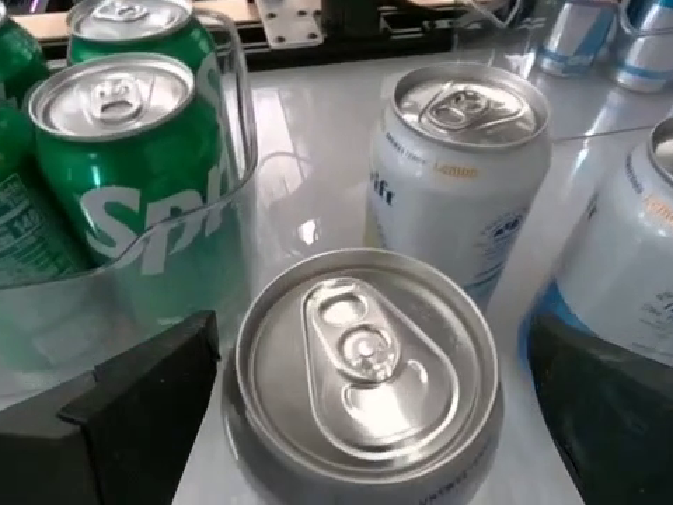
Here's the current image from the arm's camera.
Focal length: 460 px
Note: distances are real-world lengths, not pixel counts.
From pixel (405, 153) to pixel (431, 369) it is 87 mm.
The scene depth at pixel (405, 153) is 159 mm.
Pixel (431, 369) lies at roughly 95 mm from the camera.
The range from the camera to pixel (349, 411) is 90 mm.
The distance from pixel (368, 335) to pixel (436, 160) is 79 mm.
Between pixel (368, 335) and pixel (436, 160), the greater distance from the camera belongs to pixel (436, 160).
The distance from the camera to pixel (412, 338) is 100 mm.
